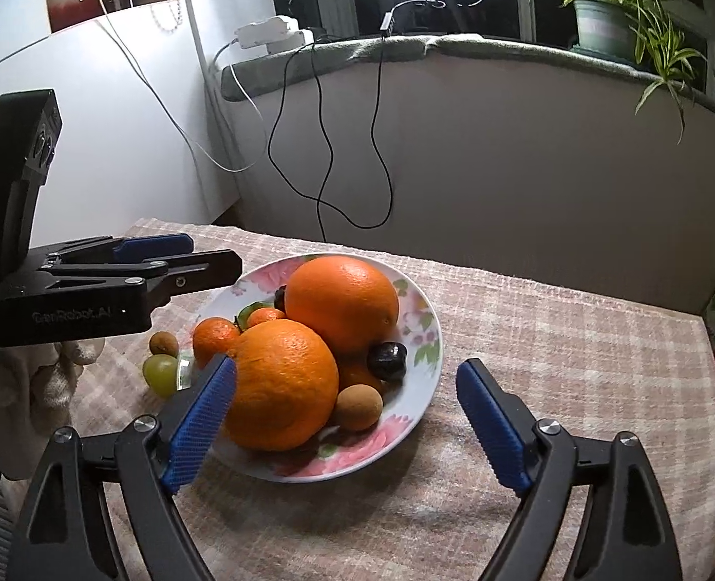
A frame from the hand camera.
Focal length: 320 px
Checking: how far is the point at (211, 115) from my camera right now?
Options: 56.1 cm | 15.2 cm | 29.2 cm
56.1 cm
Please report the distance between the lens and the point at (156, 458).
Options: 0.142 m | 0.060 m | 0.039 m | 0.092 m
0.060 m
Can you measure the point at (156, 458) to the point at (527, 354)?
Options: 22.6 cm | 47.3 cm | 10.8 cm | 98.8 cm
22.6 cm
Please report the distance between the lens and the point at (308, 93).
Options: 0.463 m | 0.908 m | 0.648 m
0.463 m
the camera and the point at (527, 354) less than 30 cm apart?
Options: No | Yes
Yes
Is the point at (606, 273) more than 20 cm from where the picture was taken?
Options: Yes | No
Yes
